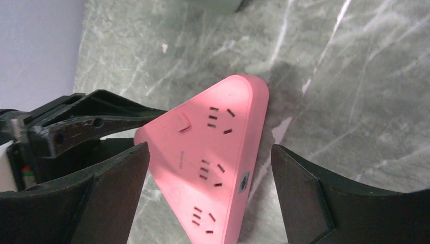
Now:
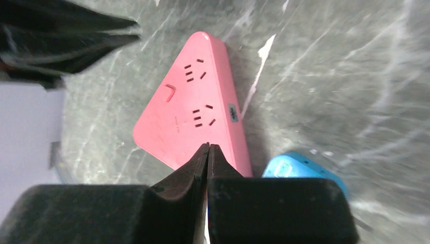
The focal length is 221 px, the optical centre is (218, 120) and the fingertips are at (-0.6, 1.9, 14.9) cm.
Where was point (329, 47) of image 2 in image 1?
[356, 148]
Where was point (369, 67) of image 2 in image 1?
[403, 185]
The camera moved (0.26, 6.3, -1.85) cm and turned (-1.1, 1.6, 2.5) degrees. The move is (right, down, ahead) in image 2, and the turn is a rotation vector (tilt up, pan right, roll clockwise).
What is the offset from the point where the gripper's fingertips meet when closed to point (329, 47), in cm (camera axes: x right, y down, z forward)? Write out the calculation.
Same point in image 1: (356, 148)
Lens distortion: small
With the camera's turn undone = (356, 148) rotated by (1.1, -1.6, -2.5) degrees = (348, 137)
Shift in y = 137 - 47 = 90 px
Pixels from centre = 137 - 120 = 17 px
Depth = (focal length × move down - pixels from centre × move ahead) / shift = (221 × 6.3 - 17 × (-1.85)) / 90 = (1392.3 - (-31.45)) / 90 = 1423.75 / 90 = 15.8 cm
Right of the camera = (x - centre x) × depth / focal length = (329 - 218) × 15.8 / 221 = 7.9 cm
Down from the camera = (y - centre y) × depth / focal length = (47 - 120) × 15.8 / 221 = -5.2 cm
Offset = (right, down, depth) - fingertips = (7.9, -5.2, 15.8) - (-0.6, 1.9, 14.9) = (8.5, -7.1, 0.9) cm
Between the fingers? no
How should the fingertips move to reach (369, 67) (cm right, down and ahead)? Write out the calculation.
Same point in image 1: (403, 185)
Lens distortion: small
With the camera's turn undone = (403, 185) rotated by (1.1, -1.6, -2.5) degrees = (394, 171)
Shift in y = 171 - 67 = 104 px
Pixels from centre = 171 - 120 = 51 px
Depth = (focal length × move down - pixels from centre × move ahead) / shift = (221 × 6.3 - 51 × (-1.85)) / 104 = (1392.3 - (-94.35)) / 104 = 1486.65 / 104 = 14.3 cm
Right of the camera = (x - centre x) × depth / focal length = (369 - 218) × 14.3 / 221 = 9.8 cm
Down from the camera = (y - centre y) × depth / focal length = (67 - 120) × 14.3 / 221 = -3.4 cm
Offset = (right, down, depth) - fingertips = (9.8, -3.4, 14.3) - (-0.6, 1.9, 14.9) = (10.4, -5.3, -0.6) cm
Between the fingers? no
